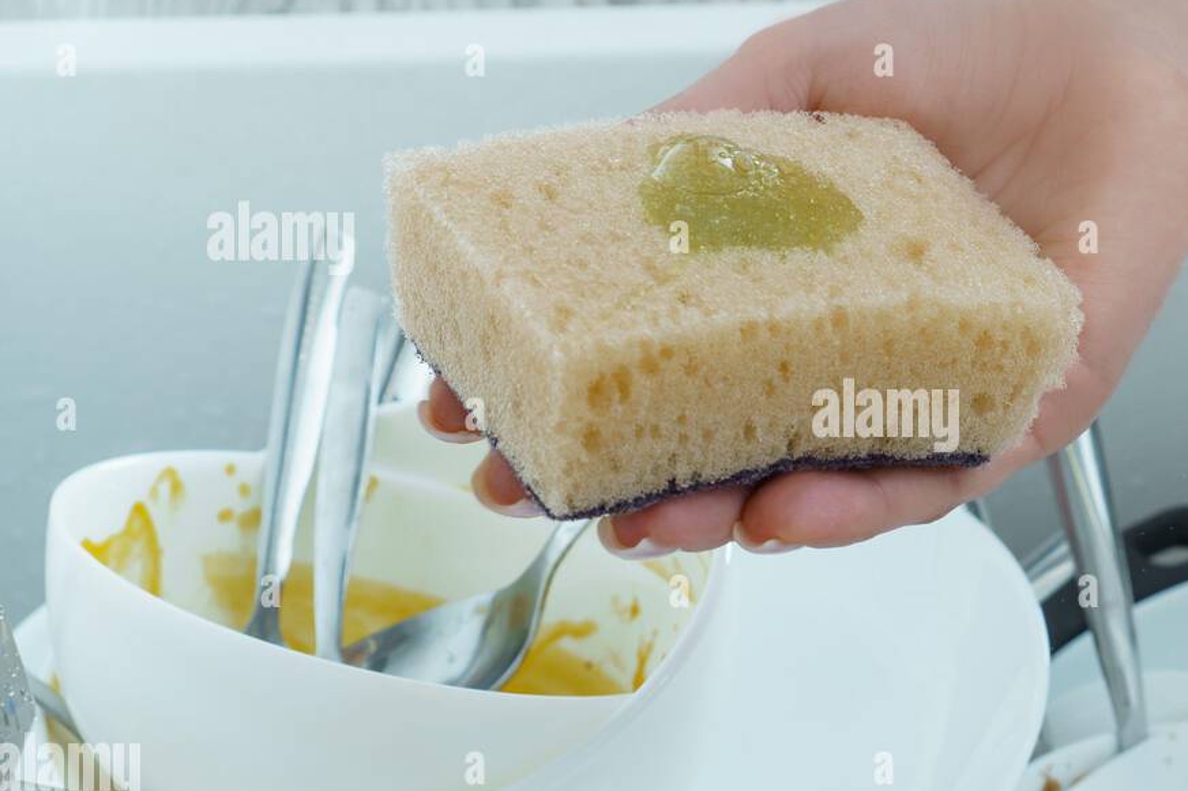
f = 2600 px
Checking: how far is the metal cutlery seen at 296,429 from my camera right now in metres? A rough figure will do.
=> 0.55 m
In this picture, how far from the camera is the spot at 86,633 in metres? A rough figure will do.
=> 0.49 m
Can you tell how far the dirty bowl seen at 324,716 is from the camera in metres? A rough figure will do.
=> 0.48 m
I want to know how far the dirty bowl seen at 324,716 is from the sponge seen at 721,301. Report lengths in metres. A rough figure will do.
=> 0.11 m
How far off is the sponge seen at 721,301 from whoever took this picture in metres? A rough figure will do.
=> 0.48 m
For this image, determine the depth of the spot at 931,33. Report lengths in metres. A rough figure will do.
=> 0.58 m
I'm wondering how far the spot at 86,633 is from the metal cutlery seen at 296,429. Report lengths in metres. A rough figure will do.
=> 0.08 m
